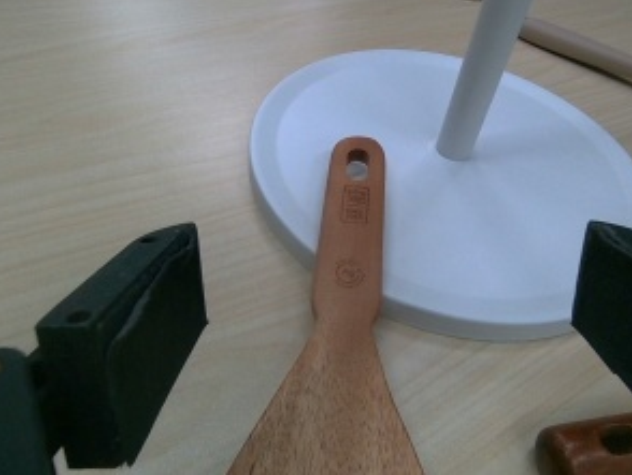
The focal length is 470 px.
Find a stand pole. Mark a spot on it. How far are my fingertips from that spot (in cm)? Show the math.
Where the fingertips would meet: at (384, 248), depth ≈ 11.4 cm
Stand pole: at (484, 50), depth ≈ 19.8 cm
Ahead = object depth - fingertip depth = 19.8 - 11.4 = 8.4 cm
Right of the fingertips ≈ 5.0 cm
Down from the fingertips ≈ -7.8 cm
Total distance = √(ahead² + right² + down²) = √(8.4² + 5.0² + (-7.8)²) = 12.5 cm
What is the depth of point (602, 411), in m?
0.167
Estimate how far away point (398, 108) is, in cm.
26.5
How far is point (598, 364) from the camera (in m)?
0.180
